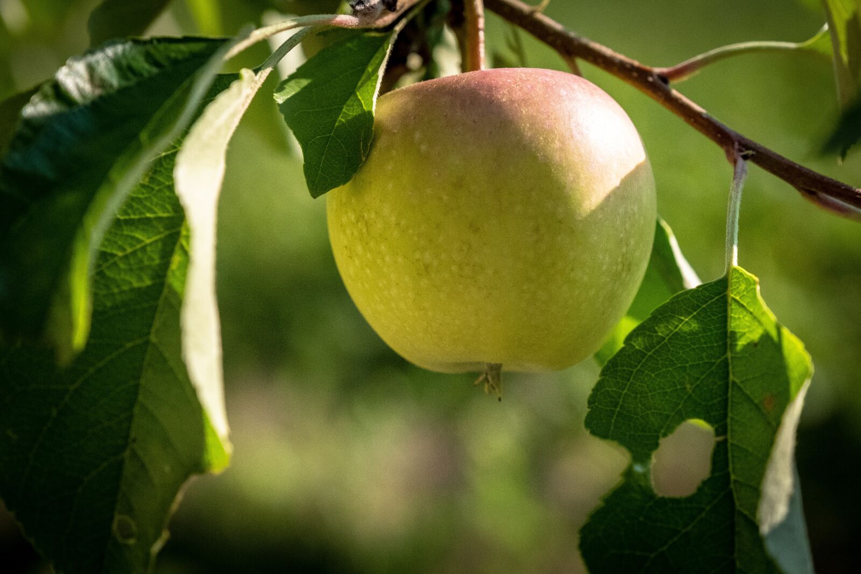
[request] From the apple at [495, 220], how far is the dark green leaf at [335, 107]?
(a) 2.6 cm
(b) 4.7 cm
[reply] b
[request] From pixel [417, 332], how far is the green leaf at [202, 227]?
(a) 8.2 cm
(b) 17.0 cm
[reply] a
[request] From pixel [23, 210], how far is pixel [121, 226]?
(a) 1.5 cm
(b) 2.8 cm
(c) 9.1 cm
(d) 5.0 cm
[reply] d
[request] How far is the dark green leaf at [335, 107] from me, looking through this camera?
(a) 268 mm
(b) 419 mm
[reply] a
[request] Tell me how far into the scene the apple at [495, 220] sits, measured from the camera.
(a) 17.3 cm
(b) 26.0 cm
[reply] b
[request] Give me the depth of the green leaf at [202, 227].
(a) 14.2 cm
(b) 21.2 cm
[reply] b
